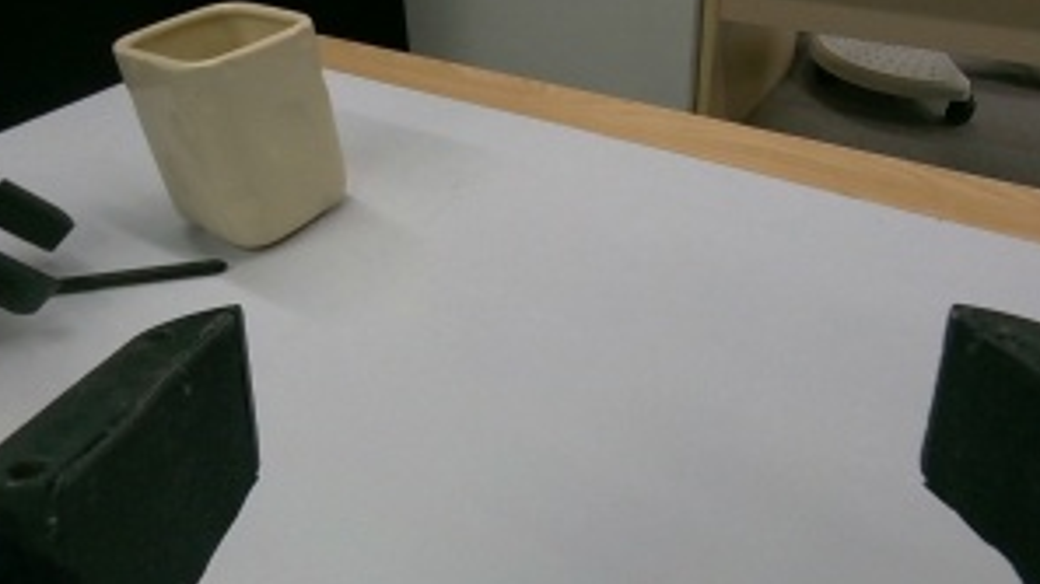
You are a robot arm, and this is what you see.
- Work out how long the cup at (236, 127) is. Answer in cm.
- 13.3 cm end to end.
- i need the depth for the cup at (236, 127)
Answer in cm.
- Around 36.8 cm.
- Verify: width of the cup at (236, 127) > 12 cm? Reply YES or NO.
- NO
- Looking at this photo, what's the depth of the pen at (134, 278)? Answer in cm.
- The camera is 39.7 cm from the pen at (134, 278).
